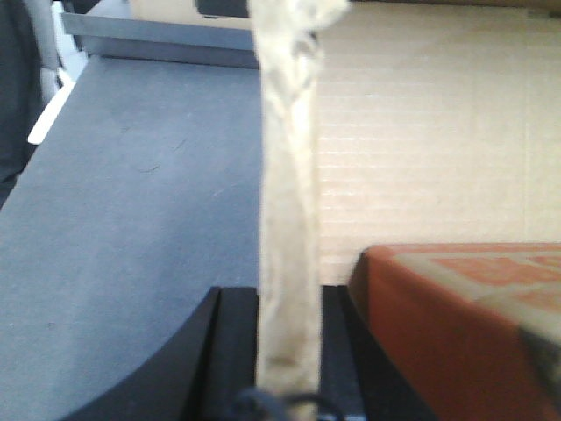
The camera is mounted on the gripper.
<question>how far between the red-brown carton located at (455, 324) and the spot at pixel (43, 194)</question>
<answer>~607 mm</answer>
<question>Range to the spot at pixel (104, 132)?</question>
<answer>~705 mm</answer>
<question>What's the depth of the red-brown carton located at (455, 324) in this frame?</question>
<answer>~135 mm</answer>
<question>Would you say the spot at pixel (43, 194) or the spot at pixel (249, 395) is farther from the camera?</question>
<answer>the spot at pixel (43, 194)</answer>
<question>Estimate the distance from the camera to the spot at pixel (498, 388).</question>
<answer>~120 mm</answer>
<question>depth from camera for the spot at pixel (283, 373)</question>
<answer>~72 mm</answer>
<question>Does the gap between the lens and the spot at pixel (202, 163) exceed 300 mm? (Y/N)</question>
<answer>Y</answer>
<question>How far is the spot at pixel (545, 362) from where the picture was taken?</question>
<answer>~104 mm</answer>
